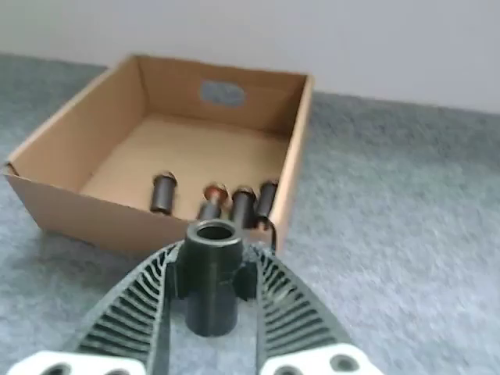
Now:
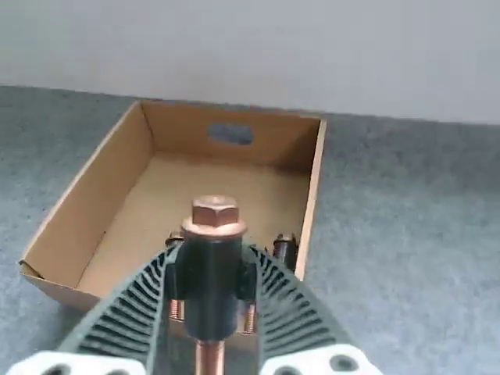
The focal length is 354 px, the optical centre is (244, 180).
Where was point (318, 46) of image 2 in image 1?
[312, 23]
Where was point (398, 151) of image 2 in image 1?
[382, 125]
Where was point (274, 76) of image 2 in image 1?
[268, 52]
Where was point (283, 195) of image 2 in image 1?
[271, 155]
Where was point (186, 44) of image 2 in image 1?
[186, 15]
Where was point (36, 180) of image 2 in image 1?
[24, 131]
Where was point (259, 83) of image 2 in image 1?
[254, 60]
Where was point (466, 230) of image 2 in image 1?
[445, 191]
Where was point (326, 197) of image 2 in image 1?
[313, 159]
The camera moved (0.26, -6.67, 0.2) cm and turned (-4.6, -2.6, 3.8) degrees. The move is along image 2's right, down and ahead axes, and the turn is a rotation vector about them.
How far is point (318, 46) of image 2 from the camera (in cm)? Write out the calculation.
Same point in image 1: (312, 23)
Lens distortion: small
Corrected for the turn = (312, 23) rotated by (4.6, 2.6, -3.8) degrees = (320, -19)
Disparity in y = -19 - 46 = -65 px
Pixels from centre = -19 - 180 = -199 px
Depth = (focal length * move down - pixels from centre * move ahead) / disparity = (354 * (-6.67) - (-199) * 0.2) / (-65) = (-2361.18 - (-39.8)) / (-65) = -2321.38 / (-65) = 35.7 cm
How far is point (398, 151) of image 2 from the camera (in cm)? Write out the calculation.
Same point in image 1: (382, 125)
Lens distortion: small
Corrected for the turn = (382, 125) rotated by (4.6, 2.6, -3.8) degrees = (398, 84)
Disparity in y = 84 - 151 = -67 px
Pixels from centre = 84 - 180 = -96 px
Depth = (focal length * move down - pixels from centre * move ahead) / disparity = (354 * (-6.67) - (-96) * 0.2) / (-67) = (-2361.18 - (-19.2)) / (-67) = -2341.98 / (-67) = 35.0 cm
